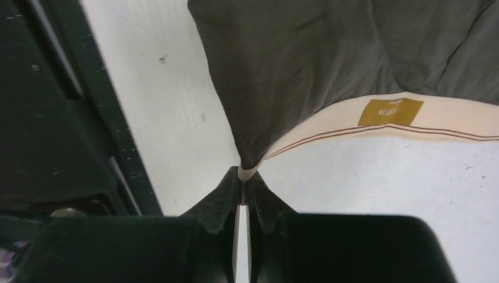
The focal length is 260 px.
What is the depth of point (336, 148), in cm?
22.6
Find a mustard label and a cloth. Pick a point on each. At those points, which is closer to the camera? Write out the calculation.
Mustard label: at (390, 111), depth: about 21.1 cm
Cloth: at (306, 53), depth: about 17.2 cm
Compare the depths: 17.2 < 21.1
Closer: cloth
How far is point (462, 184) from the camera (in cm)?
27.2
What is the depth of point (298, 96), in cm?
18.0
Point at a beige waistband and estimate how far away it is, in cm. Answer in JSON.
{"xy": [447, 121], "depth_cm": 22.3}
